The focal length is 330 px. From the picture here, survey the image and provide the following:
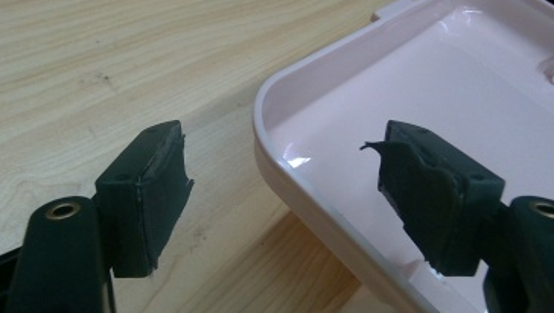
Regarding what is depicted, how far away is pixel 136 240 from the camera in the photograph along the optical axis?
7.3 centimetres

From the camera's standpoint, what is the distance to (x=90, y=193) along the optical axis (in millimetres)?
169

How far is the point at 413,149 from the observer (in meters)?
0.089

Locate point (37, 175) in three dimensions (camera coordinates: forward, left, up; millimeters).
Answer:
(165, 125, -10)

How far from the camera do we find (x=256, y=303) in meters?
0.175

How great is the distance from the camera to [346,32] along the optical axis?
30.3 centimetres

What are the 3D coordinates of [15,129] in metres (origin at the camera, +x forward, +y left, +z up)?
(0.170, 0.141, 0.014)

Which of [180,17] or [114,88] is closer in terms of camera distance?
[114,88]

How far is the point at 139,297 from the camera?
157 millimetres

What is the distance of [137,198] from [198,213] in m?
0.117

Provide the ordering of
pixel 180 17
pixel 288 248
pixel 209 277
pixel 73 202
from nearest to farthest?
pixel 73 202
pixel 209 277
pixel 288 248
pixel 180 17

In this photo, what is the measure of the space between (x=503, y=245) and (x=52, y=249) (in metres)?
0.089

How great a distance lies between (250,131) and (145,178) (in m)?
0.149

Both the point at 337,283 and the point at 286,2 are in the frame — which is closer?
the point at 337,283

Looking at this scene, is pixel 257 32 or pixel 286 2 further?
pixel 286 2

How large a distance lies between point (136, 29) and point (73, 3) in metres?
0.045

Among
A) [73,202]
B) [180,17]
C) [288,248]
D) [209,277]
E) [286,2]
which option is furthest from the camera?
[286,2]

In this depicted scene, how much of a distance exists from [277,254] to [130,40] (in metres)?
0.172

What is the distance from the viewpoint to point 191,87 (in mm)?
219

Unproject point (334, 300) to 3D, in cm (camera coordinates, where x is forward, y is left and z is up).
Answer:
(18.9, -3.2, -8.1)

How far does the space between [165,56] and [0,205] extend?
5.10 inches

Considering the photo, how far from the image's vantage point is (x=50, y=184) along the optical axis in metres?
0.165

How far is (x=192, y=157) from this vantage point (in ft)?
0.650
